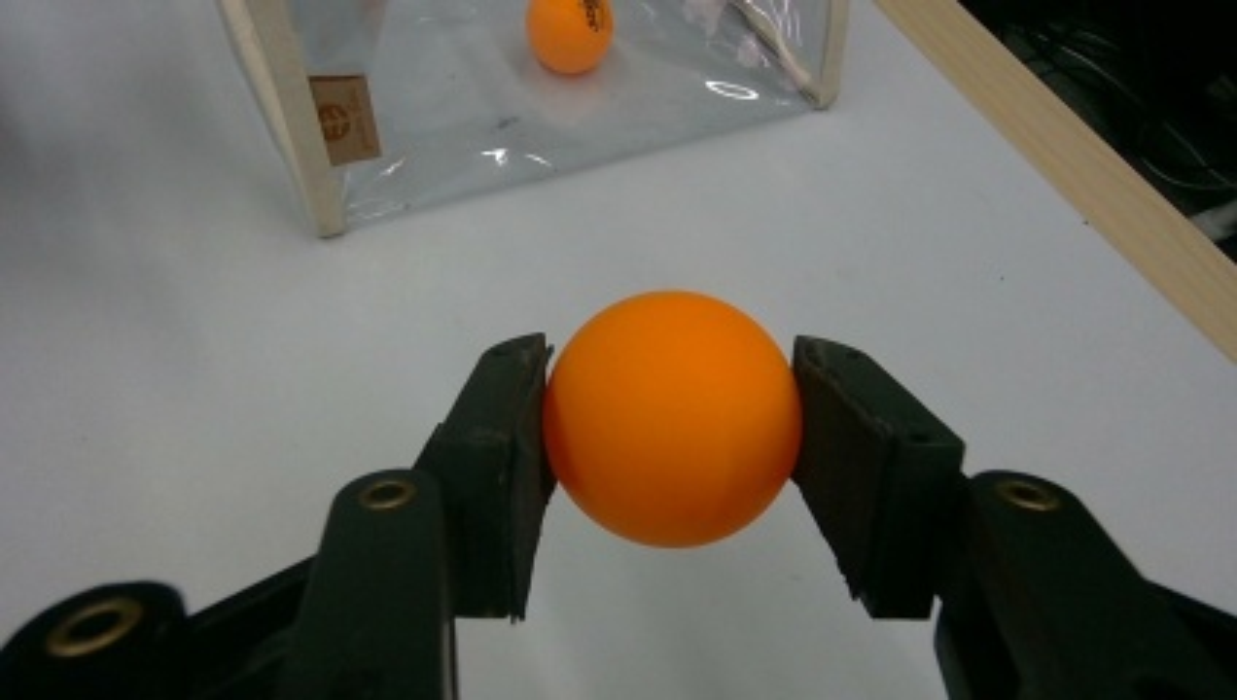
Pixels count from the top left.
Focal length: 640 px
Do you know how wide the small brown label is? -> About 1.7 cm.
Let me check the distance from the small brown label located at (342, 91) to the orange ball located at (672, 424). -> About 19.2 cm.
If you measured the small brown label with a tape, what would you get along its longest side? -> About 2.7 cm.
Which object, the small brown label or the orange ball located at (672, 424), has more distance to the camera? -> The small brown label.
